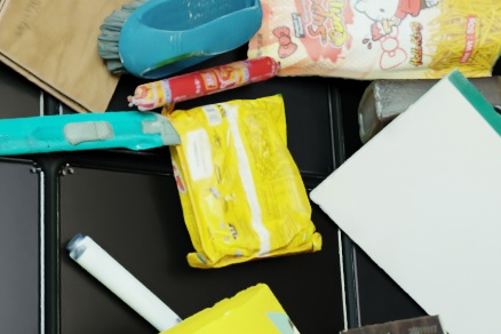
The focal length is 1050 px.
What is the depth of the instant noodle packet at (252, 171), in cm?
76.4
